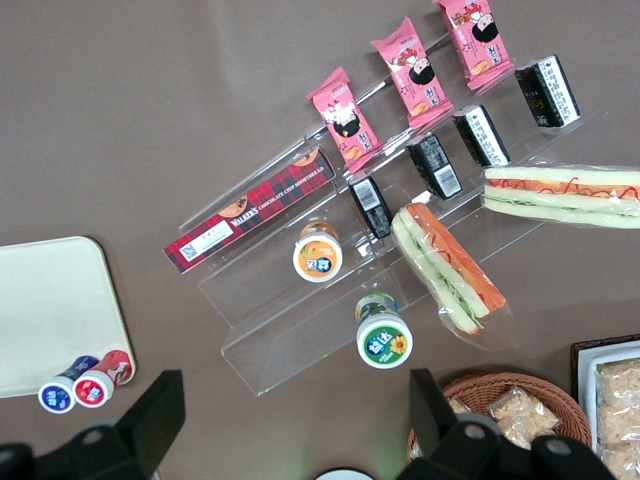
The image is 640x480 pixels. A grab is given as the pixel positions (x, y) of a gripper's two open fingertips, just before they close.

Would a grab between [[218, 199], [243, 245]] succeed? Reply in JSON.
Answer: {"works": true}

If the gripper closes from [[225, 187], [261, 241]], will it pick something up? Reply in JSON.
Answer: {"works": true}

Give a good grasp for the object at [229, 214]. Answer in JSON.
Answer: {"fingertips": [[238, 189], [265, 229]]}

